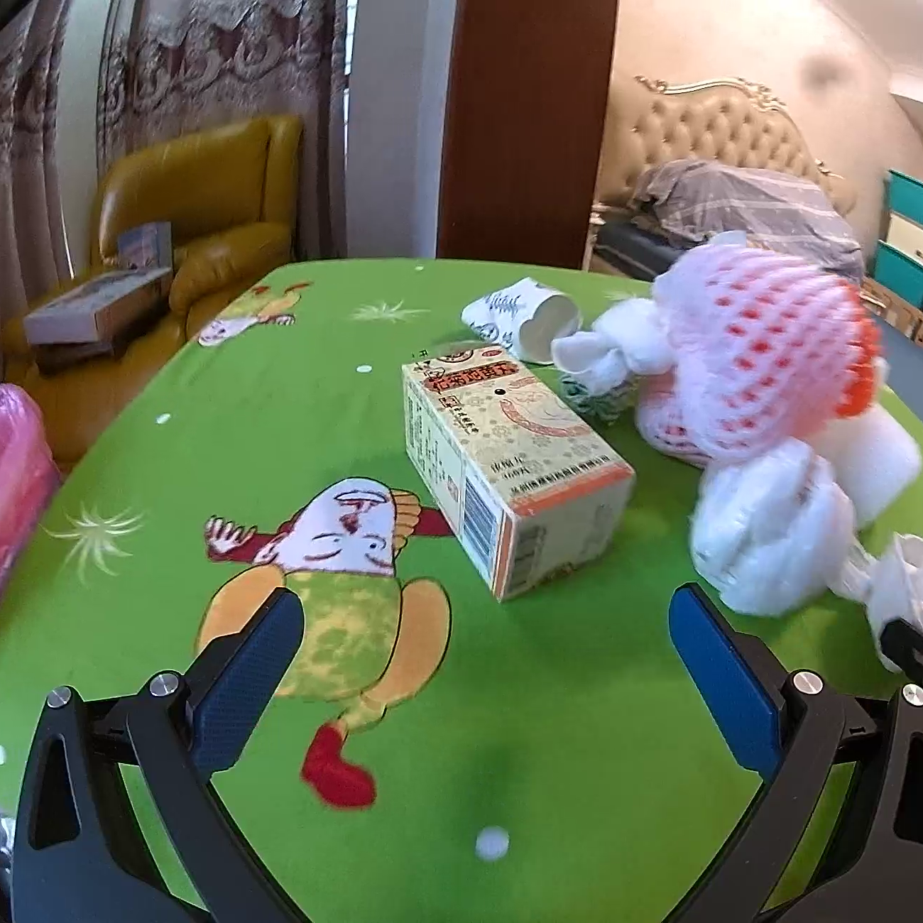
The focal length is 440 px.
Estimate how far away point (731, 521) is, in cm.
14.2
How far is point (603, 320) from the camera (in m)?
0.211
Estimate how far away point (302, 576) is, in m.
0.163
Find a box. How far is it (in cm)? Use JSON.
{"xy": [534, 495], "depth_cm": 13.6}
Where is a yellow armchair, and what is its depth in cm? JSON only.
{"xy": [222, 184], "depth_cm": 99.0}
